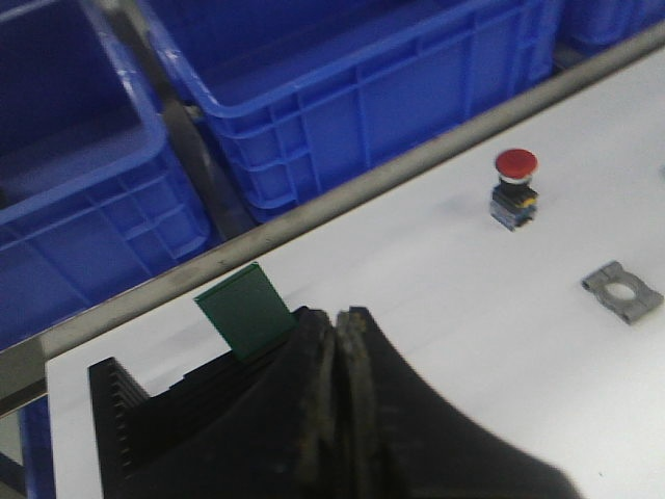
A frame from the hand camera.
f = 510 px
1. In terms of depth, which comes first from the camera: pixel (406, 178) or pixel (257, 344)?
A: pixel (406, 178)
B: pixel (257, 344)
B
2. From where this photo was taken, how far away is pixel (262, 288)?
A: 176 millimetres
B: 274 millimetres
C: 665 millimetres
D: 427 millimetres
D
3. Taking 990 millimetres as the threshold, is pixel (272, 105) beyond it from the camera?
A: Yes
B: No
B
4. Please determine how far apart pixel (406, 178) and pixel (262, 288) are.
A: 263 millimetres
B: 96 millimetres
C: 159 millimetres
A
